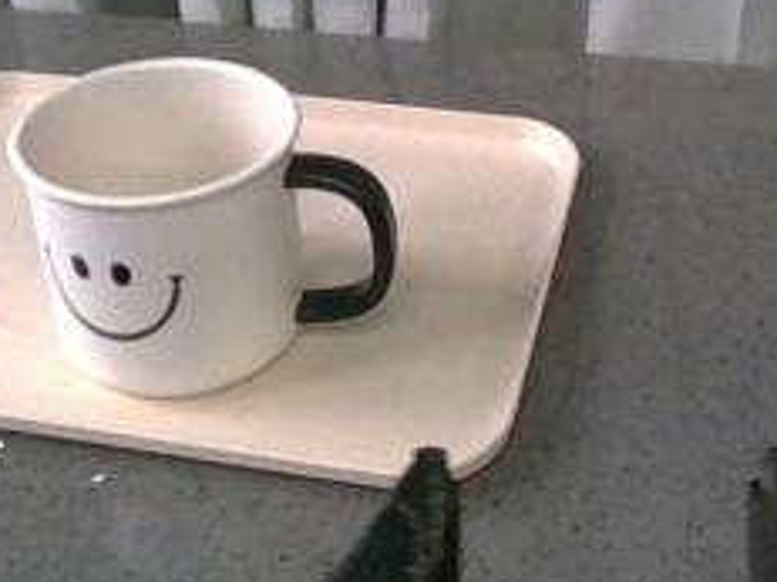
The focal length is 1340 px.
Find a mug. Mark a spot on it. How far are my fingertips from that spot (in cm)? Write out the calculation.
Where the fingertips would meet: pixel (600, 488), depth: about 10.0 cm
Mug: pixel (169, 304), depth: about 43.9 cm
Ahead = object depth - fingertip depth = 43.9 - 10.0 = 33.9 cm
Right of the fingertips: about -11.5 cm
Down from the fingertips: about 1.6 cm
Straight-line distance = sqrt(ahead^2 + right^2 + down^2) = sqrt(33.9^2 + (-11.5)^2 + 1.6^2) = 35.8 cm
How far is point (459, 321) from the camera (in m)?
0.503
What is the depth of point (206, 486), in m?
0.435
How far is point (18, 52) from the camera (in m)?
0.710
